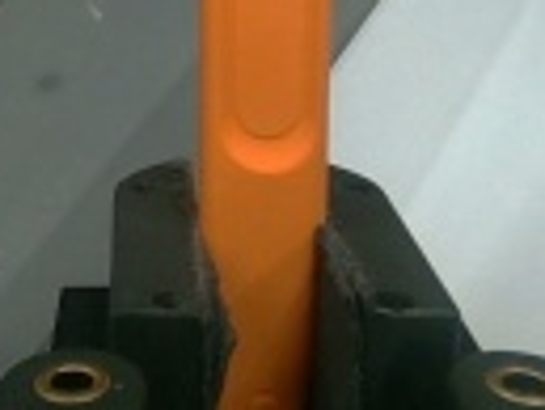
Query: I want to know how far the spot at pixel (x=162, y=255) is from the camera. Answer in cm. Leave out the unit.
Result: 8.8
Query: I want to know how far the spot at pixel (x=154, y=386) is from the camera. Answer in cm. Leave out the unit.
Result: 8.0
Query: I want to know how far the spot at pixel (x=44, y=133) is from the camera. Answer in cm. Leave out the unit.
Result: 16.8
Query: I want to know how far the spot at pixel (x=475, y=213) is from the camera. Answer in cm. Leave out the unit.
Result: 22.4
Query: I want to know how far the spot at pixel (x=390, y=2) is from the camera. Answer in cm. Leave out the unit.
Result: 28.3
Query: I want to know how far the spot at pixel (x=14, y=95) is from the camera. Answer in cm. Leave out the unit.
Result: 15.7
